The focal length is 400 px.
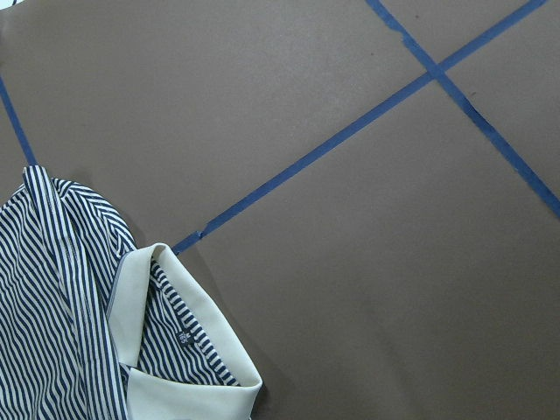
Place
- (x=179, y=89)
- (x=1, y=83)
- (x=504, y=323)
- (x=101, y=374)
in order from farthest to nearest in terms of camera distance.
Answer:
(x=1, y=83), (x=179, y=89), (x=101, y=374), (x=504, y=323)

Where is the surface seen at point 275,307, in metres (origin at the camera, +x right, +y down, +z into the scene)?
(-0.005, 0.088, 0.358)

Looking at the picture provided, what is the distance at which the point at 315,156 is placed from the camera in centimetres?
38.0

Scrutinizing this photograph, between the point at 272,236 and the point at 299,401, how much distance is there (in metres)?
0.14

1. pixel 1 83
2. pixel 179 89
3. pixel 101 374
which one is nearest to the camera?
pixel 101 374

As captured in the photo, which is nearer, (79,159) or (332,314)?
(332,314)

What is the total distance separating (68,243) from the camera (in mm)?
413

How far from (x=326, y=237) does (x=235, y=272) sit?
0.09 meters

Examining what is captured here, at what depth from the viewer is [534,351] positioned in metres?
0.30

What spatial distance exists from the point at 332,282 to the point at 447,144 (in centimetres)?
15.7

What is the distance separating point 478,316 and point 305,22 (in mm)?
320

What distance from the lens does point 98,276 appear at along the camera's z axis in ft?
1.33

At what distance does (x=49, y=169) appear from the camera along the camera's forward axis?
44.9 centimetres

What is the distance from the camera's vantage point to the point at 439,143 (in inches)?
13.99

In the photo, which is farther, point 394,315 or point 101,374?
point 101,374

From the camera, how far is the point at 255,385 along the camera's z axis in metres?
0.33

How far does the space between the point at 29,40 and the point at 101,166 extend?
0.21 metres

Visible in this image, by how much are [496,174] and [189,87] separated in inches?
12.12

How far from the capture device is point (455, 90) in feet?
1.19

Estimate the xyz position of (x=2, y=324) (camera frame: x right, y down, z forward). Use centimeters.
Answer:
(-29.0, 12.0, 41.9)

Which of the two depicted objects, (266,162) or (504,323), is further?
(266,162)

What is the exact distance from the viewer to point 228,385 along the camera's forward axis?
0.34 m

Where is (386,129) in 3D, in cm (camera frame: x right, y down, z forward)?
(9.6, -7.3, 37.0)
